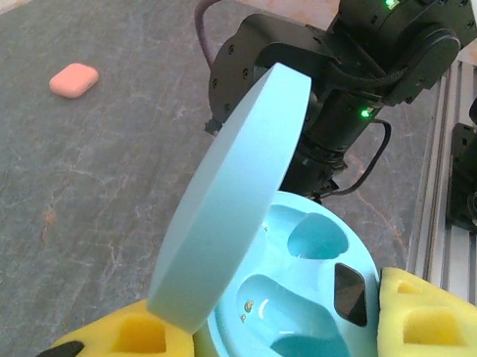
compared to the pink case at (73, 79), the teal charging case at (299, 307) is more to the right in this shot.
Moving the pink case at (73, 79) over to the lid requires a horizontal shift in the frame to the right.
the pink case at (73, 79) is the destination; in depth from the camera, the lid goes farther
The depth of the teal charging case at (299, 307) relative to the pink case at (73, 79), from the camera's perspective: closer.
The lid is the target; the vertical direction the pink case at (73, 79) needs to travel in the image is down.
